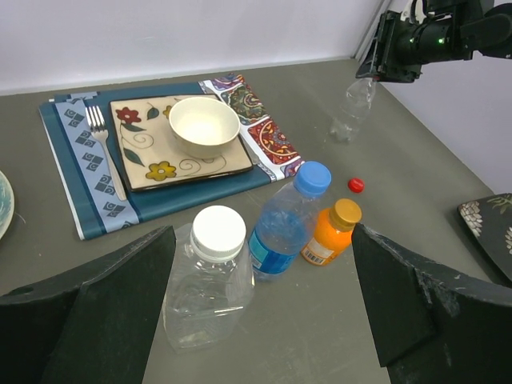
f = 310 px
Prompt: When the wrist drifts left in the image from above the white cap at (218, 235), is it going toward or away from the blue cap at (312, 182)?
Response: Away from

Prompt: Copying the photo's arrangement of the white cap at (218, 235) and the blue cap at (312, 182) onto a shelf, which side would the blue cap at (312, 182) occupy, left or right?
Response: Right

